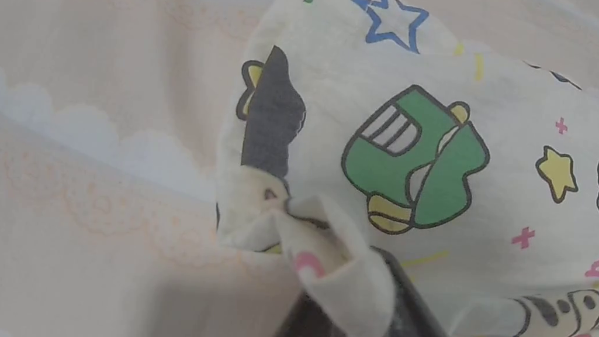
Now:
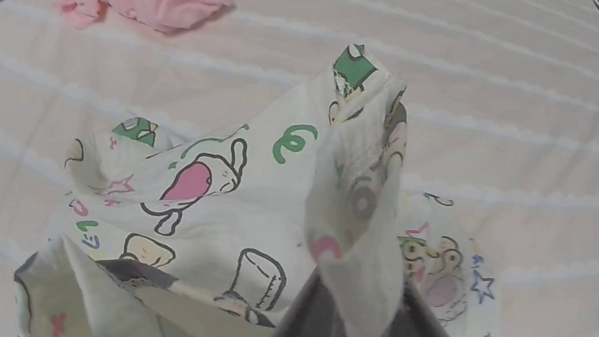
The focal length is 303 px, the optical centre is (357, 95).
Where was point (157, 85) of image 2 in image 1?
out of view
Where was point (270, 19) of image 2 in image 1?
out of view
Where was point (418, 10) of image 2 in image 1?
out of view
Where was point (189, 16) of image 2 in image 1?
out of view
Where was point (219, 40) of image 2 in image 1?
out of view
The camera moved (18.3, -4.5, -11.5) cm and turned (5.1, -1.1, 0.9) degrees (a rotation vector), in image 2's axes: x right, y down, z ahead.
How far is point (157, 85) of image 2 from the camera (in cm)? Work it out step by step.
In image 1: out of view, so can't triangulate
Depth ≈ 26.5 cm
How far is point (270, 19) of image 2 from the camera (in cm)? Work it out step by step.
In image 1: out of view, so can't triangulate
Depth ≈ 34.6 cm
